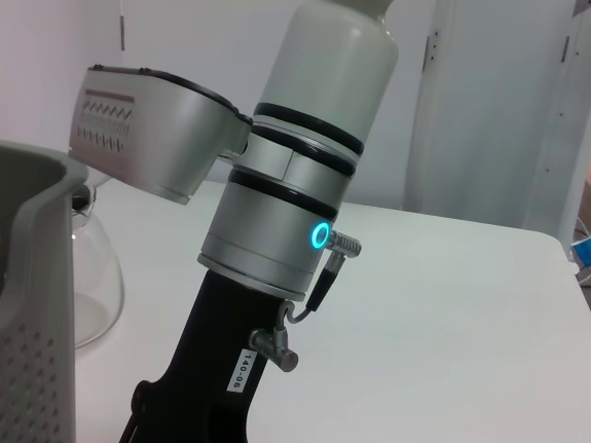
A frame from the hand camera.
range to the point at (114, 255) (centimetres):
52.8
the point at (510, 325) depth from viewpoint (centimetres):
57.6
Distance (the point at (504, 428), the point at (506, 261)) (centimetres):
29.0
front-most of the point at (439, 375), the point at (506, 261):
point at (439, 375)
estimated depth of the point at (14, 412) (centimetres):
27.0
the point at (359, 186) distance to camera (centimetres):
85.5
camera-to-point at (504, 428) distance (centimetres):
44.5
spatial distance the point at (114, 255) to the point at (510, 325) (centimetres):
35.7
